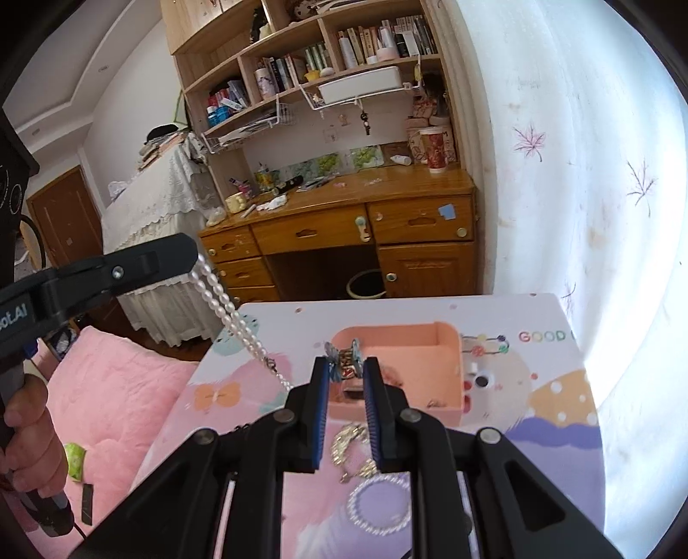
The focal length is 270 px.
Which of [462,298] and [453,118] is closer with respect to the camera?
[462,298]

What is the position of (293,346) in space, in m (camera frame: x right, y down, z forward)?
(-0.089, 0.087, 0.445)

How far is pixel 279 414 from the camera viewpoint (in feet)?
0.249

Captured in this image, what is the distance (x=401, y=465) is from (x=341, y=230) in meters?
0.873

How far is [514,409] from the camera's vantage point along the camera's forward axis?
249 millimetres

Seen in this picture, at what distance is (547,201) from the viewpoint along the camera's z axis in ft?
1.064

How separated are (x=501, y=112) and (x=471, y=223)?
476 millimetres

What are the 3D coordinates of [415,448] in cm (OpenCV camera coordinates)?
(2.0, 4.4, 6.5)

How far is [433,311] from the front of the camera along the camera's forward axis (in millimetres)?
421

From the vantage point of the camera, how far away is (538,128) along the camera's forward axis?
0.267 meters

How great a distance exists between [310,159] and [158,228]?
92.0cm

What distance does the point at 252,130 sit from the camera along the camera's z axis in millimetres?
915

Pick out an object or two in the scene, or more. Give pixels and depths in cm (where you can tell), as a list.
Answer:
- pearl necklace (232,314)
- butterfly ornament (344,366): 12.6 cm
- pink tray (430,344): 36.3 cm
- table (538,314): 34.3 cm
- gold chain (348,447)

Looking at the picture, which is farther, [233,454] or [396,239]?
[396,239]

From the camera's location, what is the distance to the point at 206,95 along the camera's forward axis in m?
0.967

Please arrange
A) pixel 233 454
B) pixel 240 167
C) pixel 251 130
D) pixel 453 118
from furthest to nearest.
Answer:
pixel 240 167, pixel 251 130, pixel 453 118, pixel 233 454

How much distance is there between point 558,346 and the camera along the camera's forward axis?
0.286 metres

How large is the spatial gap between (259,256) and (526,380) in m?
1.056
